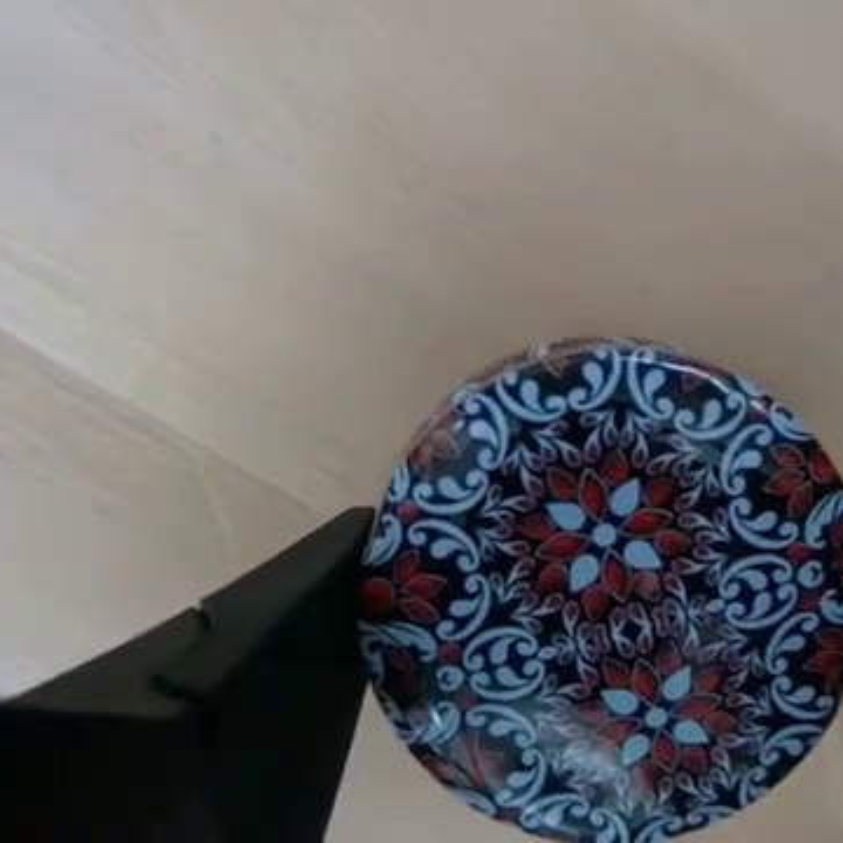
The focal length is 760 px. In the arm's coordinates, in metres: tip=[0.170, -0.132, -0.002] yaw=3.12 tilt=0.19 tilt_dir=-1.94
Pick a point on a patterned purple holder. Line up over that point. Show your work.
Patterned purple holder: at (607, 584)
Spot straight below the gripper: (611, 548)
Error right in the image ≈ -0.004 m
Error up in the image ≈ 0.004 m
Image right, in the arm's axes = (cos(yaw), sin(yaw)) = (cos(3.12), sin(3.12)) = (-1.000, 0.022)
Image up, in the arm's axes = (-sin(yaw), cos(yaw)) = (-0.022, -1.000)
Move = error right · image right + error up · image up = -0.004 · (-1.000, 0.022) + 0.004 · (-0.022, -1.000) = (0.004, -0.004) m
Goal = tip + move = (0.170, -0.132) + (0.004, -0.004) = (0.174, -0.136) m
Distance to move = √(0.004² + (-0.004)²) = 0.006 m
Lined up to begin with (within 0.02 m)? 0.006 < 0.02, so yes
